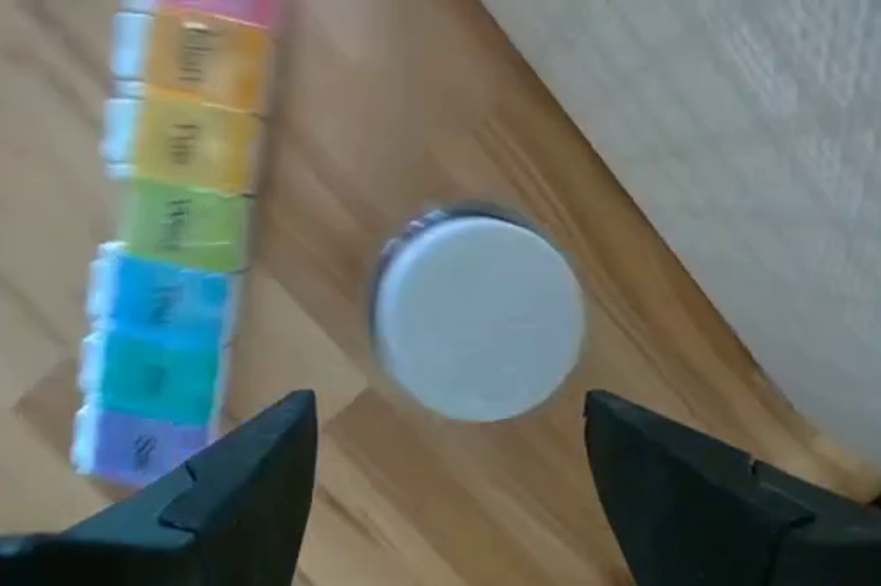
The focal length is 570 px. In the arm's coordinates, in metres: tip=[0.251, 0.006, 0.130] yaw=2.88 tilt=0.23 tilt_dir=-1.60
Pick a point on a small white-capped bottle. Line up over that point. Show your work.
Small white-capped bottle: at (475, 318)
Spot straight below the gripper: (453, 371)
Offset right in the image: about 0.006 m
Offset up in the image: about 0.014 m
Image right, in the arm's axes = (cos(yaw), sin(yaw)) = (cos(2.88), sin(2.88)) = (-0.966, 0.259)
Image up, in the arm's axes = (-sin(yaw), cos(yaw)) = (-0.259, -0.966)
Move = offset right * image right + offset up * image up = 0.006 * (-0.966, 0.259) + 0.014 * (-0.259, -0.966) = (-0.009, -0.012) m
Target = tip + move = (0.251, 0.006) + (-0.009, -0.012) = (0.242, -0.006) m
Length of the move = sqrt((-0.009)^2 + (-0.012)^2) = 0.015 m
Lined up to begin with (within 0.02 m)? 0.015 < 0.02, so yes
